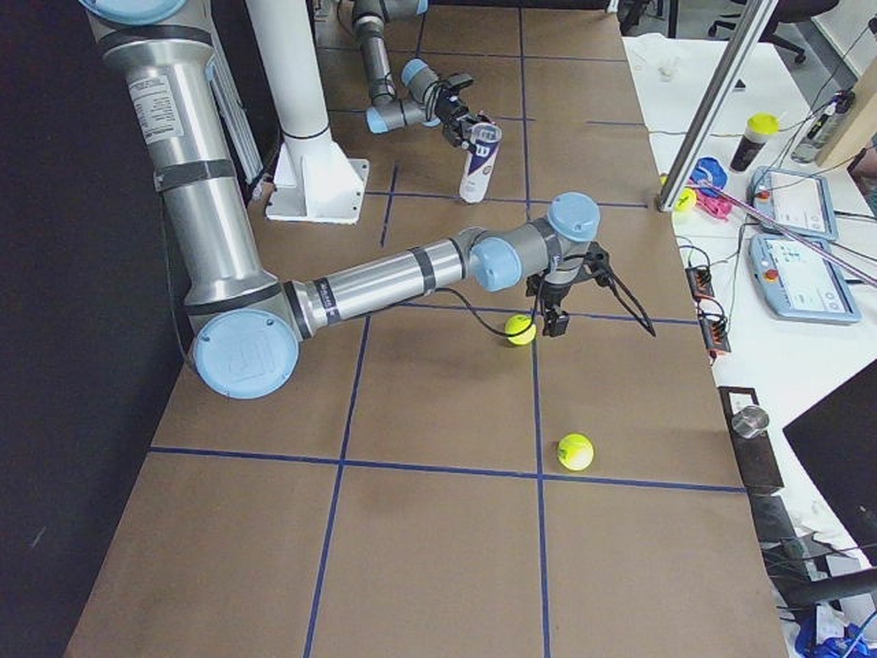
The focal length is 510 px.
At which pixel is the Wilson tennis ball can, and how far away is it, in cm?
(485, 136), 129.1 cm
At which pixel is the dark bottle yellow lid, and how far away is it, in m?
(761, 125), 1.560 m
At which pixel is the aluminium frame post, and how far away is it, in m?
(751, 25), 1.024 m
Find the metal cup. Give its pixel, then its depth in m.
(747, 422), 1.076 m
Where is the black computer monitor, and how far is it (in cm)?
(836, 442), 88.6 cm
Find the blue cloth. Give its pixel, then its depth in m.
(709, 174), 1.670 m
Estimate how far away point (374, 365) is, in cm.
115.1
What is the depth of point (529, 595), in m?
0.887
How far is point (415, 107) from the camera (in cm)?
144.2
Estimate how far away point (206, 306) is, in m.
0.594
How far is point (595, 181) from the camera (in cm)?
151.4
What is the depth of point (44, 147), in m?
0.788
